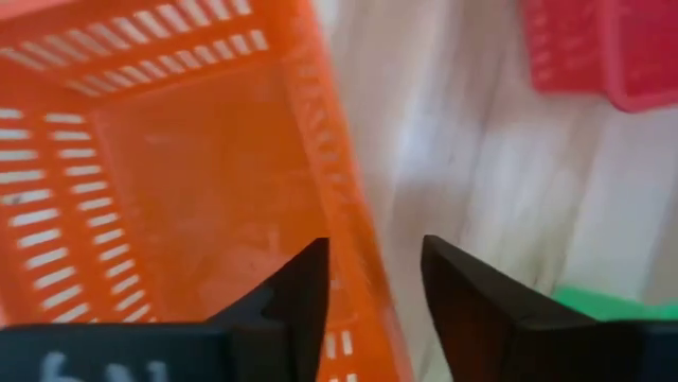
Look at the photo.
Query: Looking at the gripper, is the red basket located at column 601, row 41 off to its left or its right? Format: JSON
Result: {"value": "right"}
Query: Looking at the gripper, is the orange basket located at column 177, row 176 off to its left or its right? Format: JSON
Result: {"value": "left"}
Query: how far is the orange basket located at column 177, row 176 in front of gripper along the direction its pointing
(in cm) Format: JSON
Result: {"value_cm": 4.5}
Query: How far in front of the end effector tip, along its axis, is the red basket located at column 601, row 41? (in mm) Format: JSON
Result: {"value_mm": 16}
